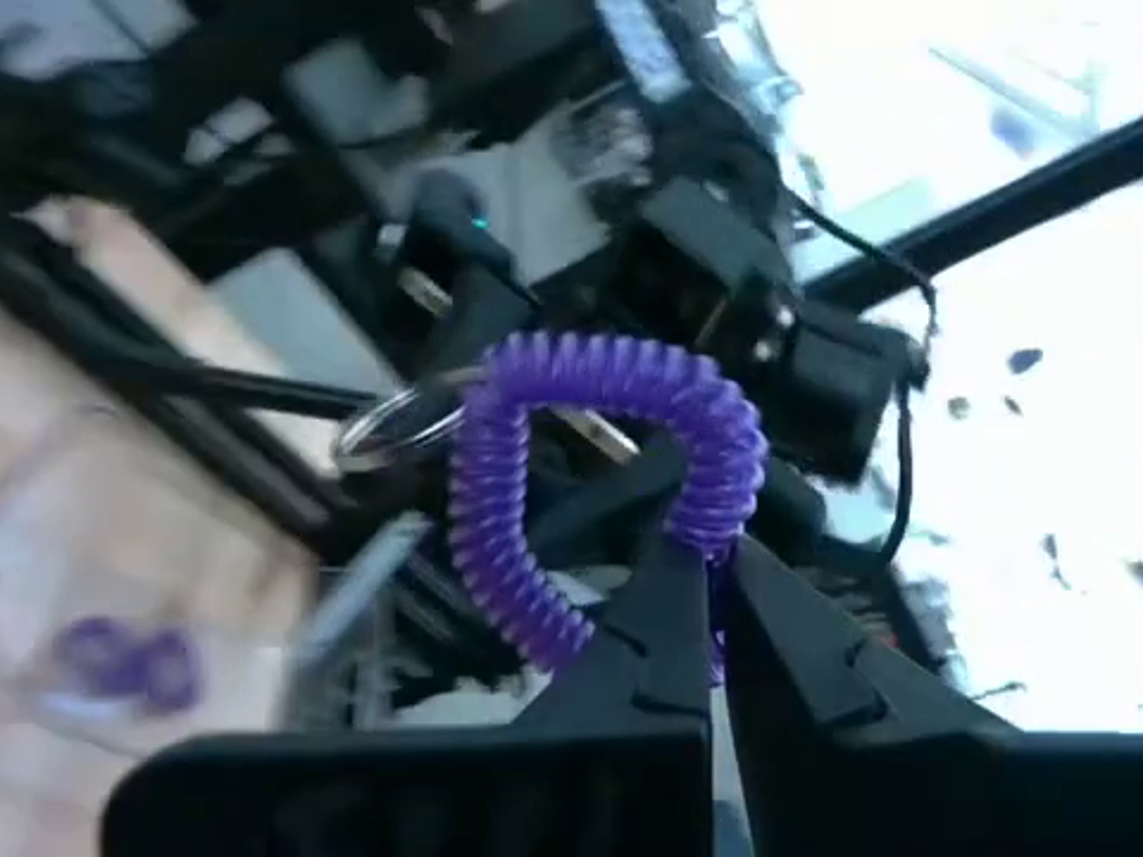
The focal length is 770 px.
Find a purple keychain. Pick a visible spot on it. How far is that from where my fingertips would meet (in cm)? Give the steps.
Where the fingertips would meet: at (721, 570), depth ≈ 11.0 cm
Purple keychain: at (127, 665), depth ≈ 48.2 cm
Forward = object depth - fingertip depth = 48.2 - 11.0 = 37.2 cm
Right of the fingertips ≈ -34.0 cm
Down from the fingertips ≈ 12.6 cm
Distance = sqrt(forward^2 + right^2 + down^2) = sqrt(37.2^2 + (-34.0)^2 + 12.6^2) = 51.9 cm
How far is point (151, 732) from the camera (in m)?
0.48
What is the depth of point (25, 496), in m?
0.47
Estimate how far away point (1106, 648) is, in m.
3.29
